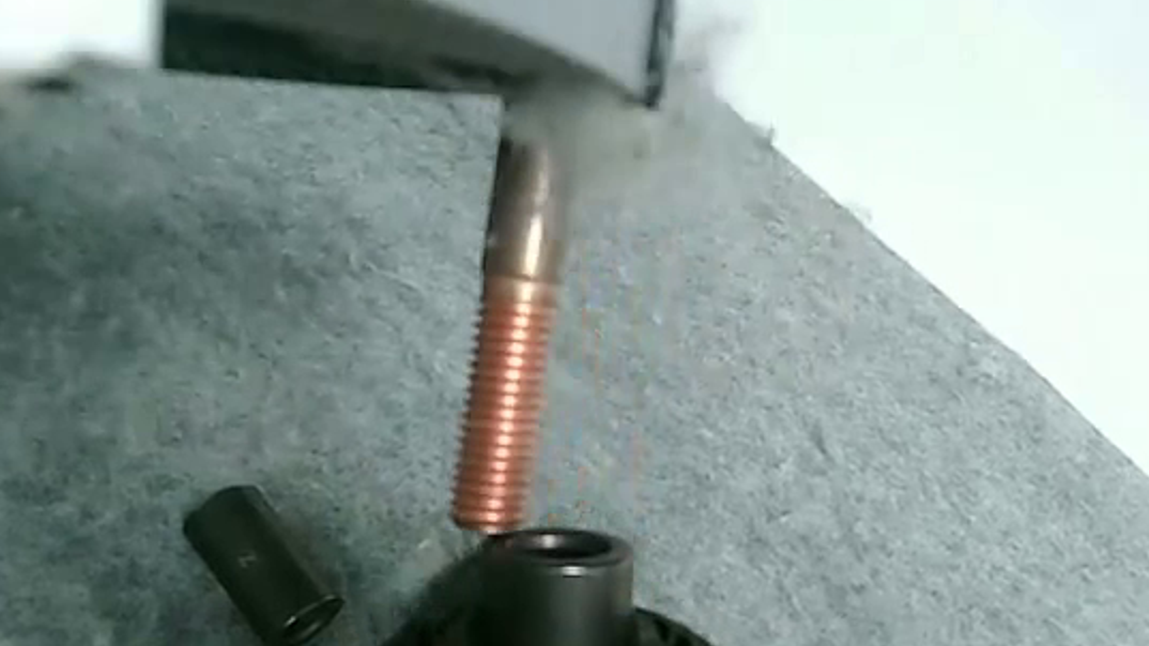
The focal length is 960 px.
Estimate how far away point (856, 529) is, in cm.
31.5
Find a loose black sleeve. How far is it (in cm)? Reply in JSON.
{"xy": [266, 565], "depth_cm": 20.1}
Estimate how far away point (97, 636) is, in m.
0.19
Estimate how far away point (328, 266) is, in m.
0.28
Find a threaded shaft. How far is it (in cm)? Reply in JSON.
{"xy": [508, 390], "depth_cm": 11.7}
